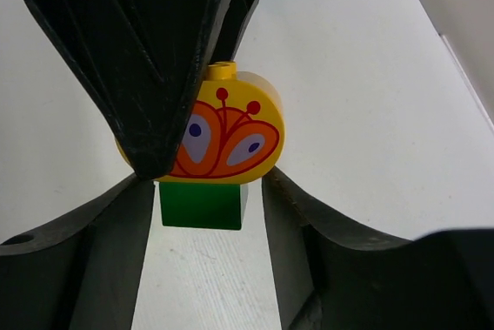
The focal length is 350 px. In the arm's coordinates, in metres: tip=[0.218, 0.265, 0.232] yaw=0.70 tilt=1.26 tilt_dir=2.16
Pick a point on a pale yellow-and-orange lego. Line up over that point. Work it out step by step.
Pale yellow-and-orange lego: pixel (232, 143)
Where the gripper would land: (207, 173)
Offset right in the picture ≈ -0.002 m
Offset up in the picture ≈ 0.003 m
Picture right, in the arm's axes = (cos(yaw), sin(yaw)) = (cos(0.70), sin(0.70)) = (0.765, 0.644)
Picture up, in the arm's axes = (-sin(yaw), cos(yaw)) = (-0.644, 0.765)
Move = offset right · picture right + offset up · picture up = -0.002 · (0.765, 0.644) + 0.003 · (-0.644, 0.765) = (-0.003, 0.001) m
Goal = tip + move = (0.218, 0.265) + (-0.003, 0.001) = (0.215, 0.266) m
Distance to move = √((-0.003)² + 0.001²) = 0.003 m
Already lined up (within 0.02 m)? 0.003 < 0.02, so yes
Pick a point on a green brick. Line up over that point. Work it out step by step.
Green brick: pixel (190, 205)
Where the gripper would land: (207, 173)
Offset right in the picture ≈ -0.010 m
Offset up in the picture ≈ -0.015 m
Picture right, in the arm's axes = (cos(yaw), sin(yaw)) = (cos(0.70), sin(0.70)) = (0.765, 0.644)
Picture up, in the arm's axes = (-sin(yaw), cos(yaw)) = (-0.644, 0.765)
Move = offset right · picture right + offset up · picture up = -0.010 · (0.765, 0.644) + (-0.015) · (-0.644, 0.765) = (0.002, -0.018) m
Goal = tip + move = (0.218, 0.265) + (0.002, -0.018) = (0.220, 0.247) m
Distance to move = √(0.002² + (-0.018)²) = 0.018 m
Already lined up (within 0.02 m)? 0.018 < 0.02, so yes
